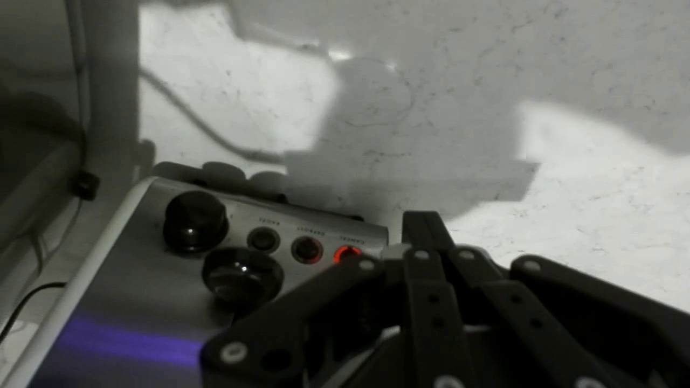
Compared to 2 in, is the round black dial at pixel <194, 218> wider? No
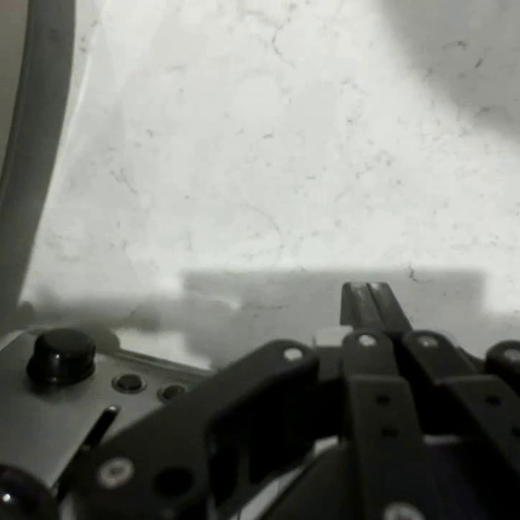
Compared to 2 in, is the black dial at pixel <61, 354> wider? No
